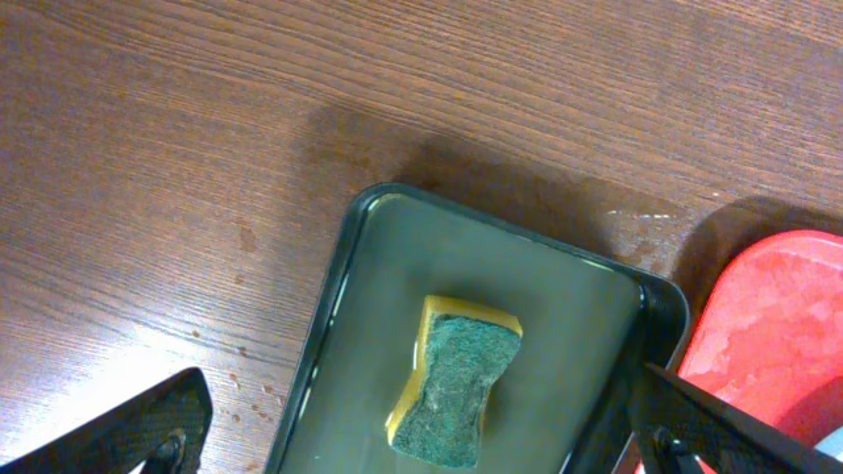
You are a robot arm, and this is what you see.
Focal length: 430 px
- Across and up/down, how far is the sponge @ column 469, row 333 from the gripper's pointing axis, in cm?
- right by 2.6 cm / down by 7.6 cm
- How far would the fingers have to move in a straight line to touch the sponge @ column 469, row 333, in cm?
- 14.0 cm
